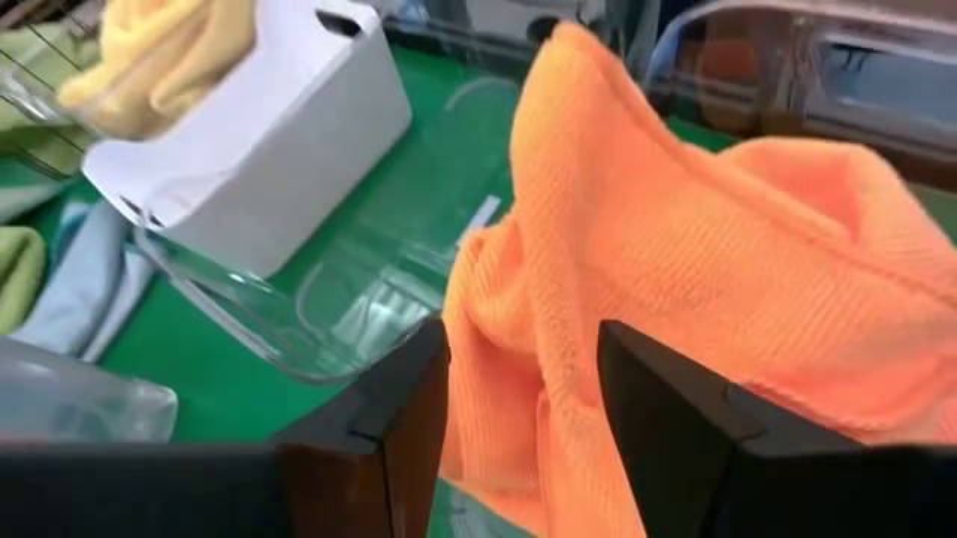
What distance separates the yellow towel at x=174, y=42 from the camera, in metres?
0.353 meters

For the tool to point directly at the orange towel at x=722, y=256, does it move up or down in the camera picture?
up

Tool tip moves 0.05 meters along its heading. Still short of the orange towel at x=722, y=256 afterwards? (Y/N)
N

